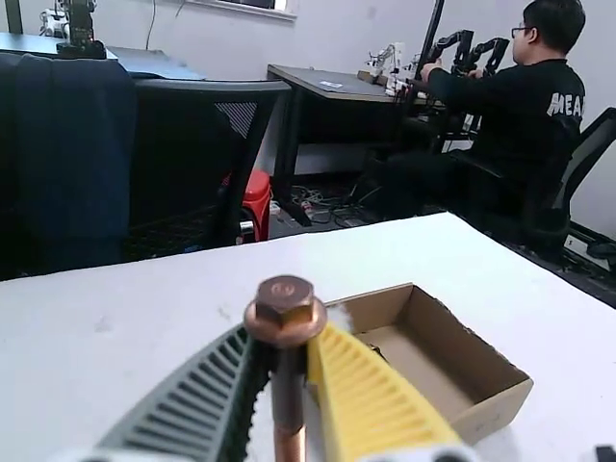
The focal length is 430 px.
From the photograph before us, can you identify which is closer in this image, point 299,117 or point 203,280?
point 203,280

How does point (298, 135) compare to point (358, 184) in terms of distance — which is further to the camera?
point (358, 184)

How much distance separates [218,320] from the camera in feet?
1.423

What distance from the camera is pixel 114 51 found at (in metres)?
1.746

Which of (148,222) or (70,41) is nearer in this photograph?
(148,222)

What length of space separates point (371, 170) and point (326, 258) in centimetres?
180.5

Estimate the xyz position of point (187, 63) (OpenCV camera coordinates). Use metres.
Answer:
(-0.537, -0.738, 1.907)

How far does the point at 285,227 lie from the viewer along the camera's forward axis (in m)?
2.063

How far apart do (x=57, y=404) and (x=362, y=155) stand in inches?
89.70

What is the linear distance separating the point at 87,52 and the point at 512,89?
127.0 cm

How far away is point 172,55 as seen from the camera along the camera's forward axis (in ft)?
6.128

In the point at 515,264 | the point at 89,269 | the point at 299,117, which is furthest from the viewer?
the point at 299,117

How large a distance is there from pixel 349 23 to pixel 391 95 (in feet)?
1.703

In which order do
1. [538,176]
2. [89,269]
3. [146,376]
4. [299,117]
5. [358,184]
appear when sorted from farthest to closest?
[358,184]
[299,117]
[538,176]
[89,269]
[146,376]

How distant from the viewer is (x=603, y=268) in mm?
2025

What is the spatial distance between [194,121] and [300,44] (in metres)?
1.687

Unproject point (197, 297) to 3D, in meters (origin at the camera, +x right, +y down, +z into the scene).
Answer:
(-0.119, 0.070, 0.460)

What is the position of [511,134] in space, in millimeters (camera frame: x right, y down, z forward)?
(685, -331, 1480)

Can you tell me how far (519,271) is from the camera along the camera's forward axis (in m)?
0.618

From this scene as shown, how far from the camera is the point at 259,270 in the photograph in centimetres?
52.3

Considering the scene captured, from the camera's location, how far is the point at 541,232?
1.553 metres

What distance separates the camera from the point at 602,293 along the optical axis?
1.869m

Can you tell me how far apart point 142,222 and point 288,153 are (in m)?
1.514
